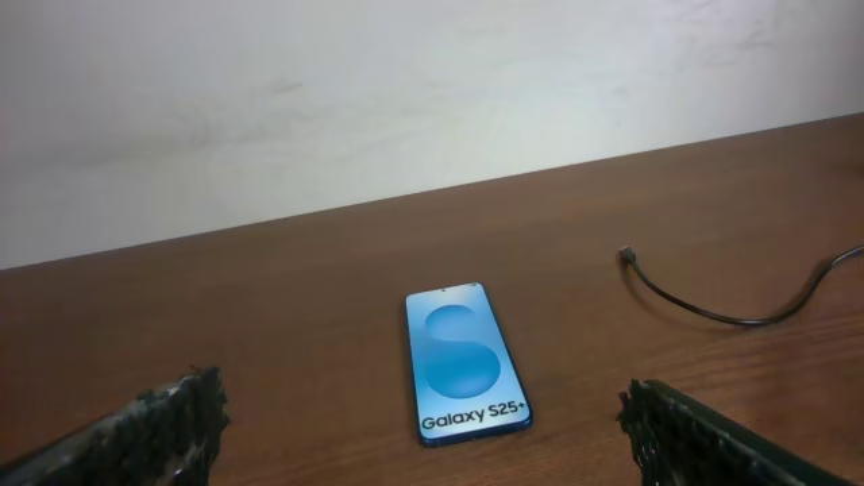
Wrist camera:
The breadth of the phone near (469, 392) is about 7.2 centimeters.
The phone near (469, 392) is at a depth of 30.3 centimeters.
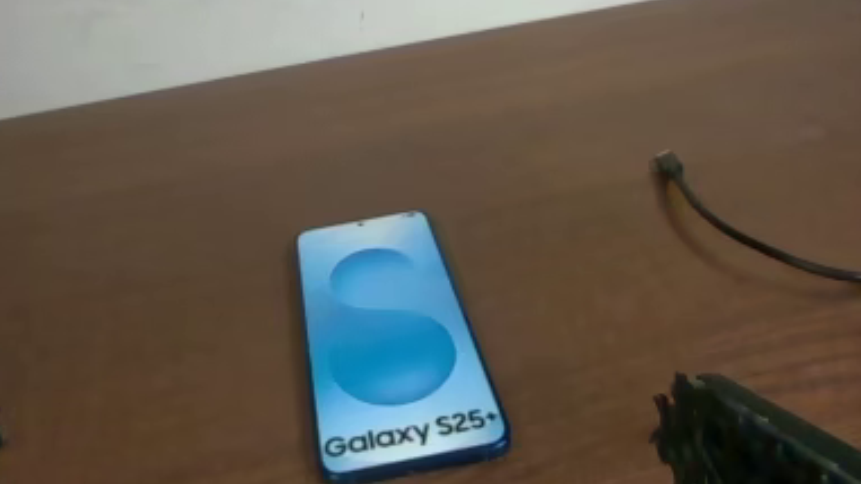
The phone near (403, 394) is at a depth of 30.3 centimeters.
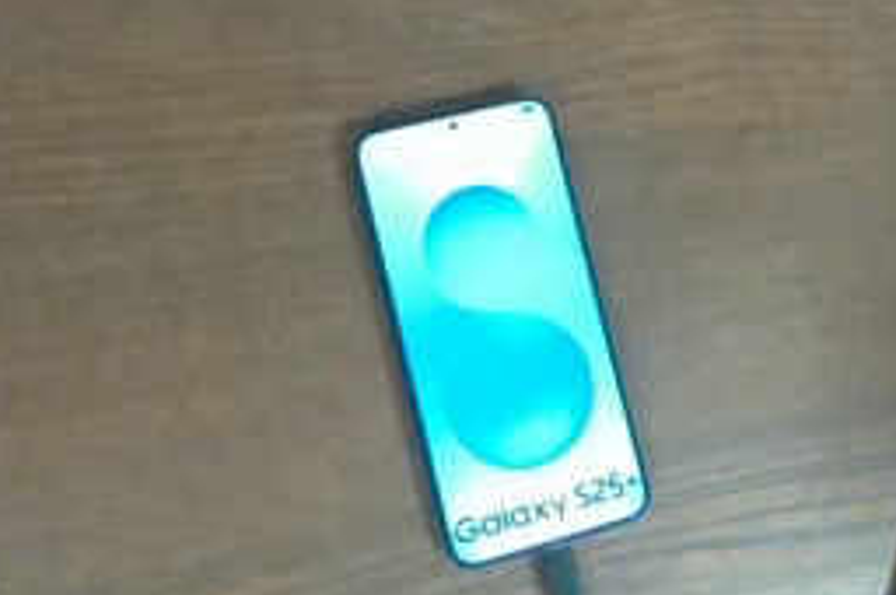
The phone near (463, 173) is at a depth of 41.3 centimeters.
